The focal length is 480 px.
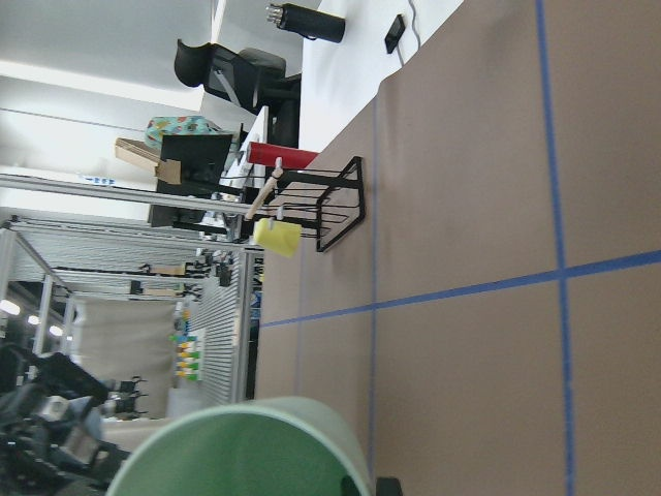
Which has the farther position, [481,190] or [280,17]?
[280,17]

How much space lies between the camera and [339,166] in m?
1.049

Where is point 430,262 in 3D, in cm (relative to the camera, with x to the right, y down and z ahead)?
(14.4, 2.4, 69.0)

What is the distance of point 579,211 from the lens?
458 millimetres

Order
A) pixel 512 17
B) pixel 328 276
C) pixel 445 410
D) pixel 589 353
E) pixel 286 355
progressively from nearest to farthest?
pixel 589 353, pixel 512 17, pixel 445 410, pixel 328 276, pixel 286 355

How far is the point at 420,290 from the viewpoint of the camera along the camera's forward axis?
70.4 cm

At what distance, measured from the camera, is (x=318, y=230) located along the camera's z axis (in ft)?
3.659

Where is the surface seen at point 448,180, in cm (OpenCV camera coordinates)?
(16.4, -9.2, 66.3)

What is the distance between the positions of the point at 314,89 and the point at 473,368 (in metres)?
1.204

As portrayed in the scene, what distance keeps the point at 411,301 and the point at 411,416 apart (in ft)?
0.553

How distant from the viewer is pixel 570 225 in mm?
467

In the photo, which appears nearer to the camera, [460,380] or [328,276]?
[460,380]

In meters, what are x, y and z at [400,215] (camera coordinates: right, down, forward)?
(0.114, -0.051, 0.783)

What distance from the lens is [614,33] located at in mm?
437

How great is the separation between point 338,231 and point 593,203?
616 millimetres

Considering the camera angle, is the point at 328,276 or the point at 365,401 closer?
the point at 365,401

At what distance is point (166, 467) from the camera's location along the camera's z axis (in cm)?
19.5

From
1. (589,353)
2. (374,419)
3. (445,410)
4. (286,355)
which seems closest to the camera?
(589,353)

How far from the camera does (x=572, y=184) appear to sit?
468 mm

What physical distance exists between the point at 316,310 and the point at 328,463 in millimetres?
880

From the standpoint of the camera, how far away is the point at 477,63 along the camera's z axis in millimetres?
622

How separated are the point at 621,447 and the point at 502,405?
14.3cm

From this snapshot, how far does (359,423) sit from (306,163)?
2.650 feet
